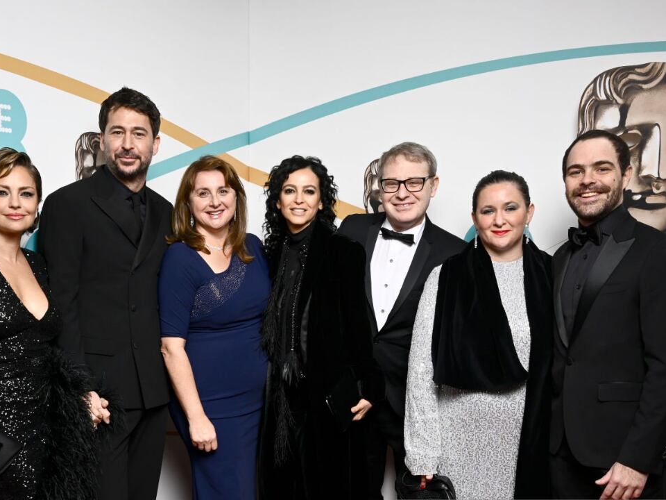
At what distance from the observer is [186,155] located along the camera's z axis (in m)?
3.88

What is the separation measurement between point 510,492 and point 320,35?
308 centimetres

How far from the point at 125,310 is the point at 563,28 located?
9.02 feet

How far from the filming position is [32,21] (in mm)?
2910

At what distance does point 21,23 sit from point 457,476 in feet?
9.18

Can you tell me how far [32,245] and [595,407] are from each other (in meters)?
2.49

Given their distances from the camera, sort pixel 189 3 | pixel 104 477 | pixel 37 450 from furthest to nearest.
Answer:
pixel 189 3
pixel 104 477
pixel 37 450

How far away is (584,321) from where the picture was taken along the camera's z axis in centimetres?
224

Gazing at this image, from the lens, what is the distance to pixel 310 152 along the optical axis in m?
4.17

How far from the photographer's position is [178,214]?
2.67 meters

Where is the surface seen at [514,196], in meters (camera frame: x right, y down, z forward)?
(0.70, -0.20, 2.37)

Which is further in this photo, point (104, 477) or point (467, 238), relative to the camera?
point (467, 238)

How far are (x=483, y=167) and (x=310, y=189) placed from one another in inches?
54.2

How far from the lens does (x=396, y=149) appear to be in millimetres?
2912

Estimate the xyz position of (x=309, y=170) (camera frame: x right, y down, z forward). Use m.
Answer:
(-0.10, -0.35, 2.70)

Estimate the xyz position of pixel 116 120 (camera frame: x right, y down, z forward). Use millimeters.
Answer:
(-942, -562, 2620)

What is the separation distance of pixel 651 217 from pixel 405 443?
5.94 ft

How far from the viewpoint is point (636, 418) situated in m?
2.12

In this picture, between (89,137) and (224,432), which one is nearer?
(224,432)

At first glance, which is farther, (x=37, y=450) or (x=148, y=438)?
(x=148, y=438)

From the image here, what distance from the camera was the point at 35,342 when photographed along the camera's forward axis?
2192 mm

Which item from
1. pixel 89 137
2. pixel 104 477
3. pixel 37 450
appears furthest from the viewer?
pixel 89 137

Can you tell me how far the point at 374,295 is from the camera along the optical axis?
282 centimetres
